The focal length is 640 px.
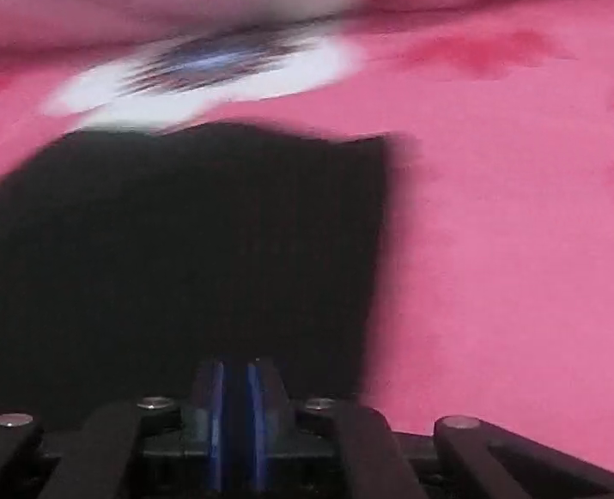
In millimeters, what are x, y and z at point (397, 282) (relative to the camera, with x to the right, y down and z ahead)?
(36, 13, 254)

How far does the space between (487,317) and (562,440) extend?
61 millimetres

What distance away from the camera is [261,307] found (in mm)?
231

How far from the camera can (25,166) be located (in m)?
0.334

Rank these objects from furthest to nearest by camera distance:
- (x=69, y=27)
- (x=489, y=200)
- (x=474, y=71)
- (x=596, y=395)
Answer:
(x=69, y=27) > (x=474, y=71) > (x=489, y=200) > (x=596, y=395)

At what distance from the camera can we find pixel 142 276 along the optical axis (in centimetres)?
24.9

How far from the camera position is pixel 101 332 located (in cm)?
22.6

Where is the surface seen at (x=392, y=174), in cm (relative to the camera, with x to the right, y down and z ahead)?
(4.1, -3.6, 30.7)

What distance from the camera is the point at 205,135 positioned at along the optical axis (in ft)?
1.075

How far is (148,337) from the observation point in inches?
8.78

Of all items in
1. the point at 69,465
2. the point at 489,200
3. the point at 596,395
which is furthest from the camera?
the point at 489,200

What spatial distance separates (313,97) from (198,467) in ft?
1.158

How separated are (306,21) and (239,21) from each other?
0.059 metres

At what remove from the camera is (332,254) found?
0.253 metres

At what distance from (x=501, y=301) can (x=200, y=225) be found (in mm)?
128

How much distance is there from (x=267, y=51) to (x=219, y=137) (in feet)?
0.656

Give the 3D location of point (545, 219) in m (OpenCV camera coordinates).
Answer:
(0.109, -0.013, 0.277)

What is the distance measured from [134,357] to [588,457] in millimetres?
154

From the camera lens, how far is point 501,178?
0.311 meters

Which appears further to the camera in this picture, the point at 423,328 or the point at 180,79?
the point at 180,79

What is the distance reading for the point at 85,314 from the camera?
0.771 ft

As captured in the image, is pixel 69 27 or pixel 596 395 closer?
pixel 596 395

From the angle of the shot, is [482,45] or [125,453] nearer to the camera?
[125,453]
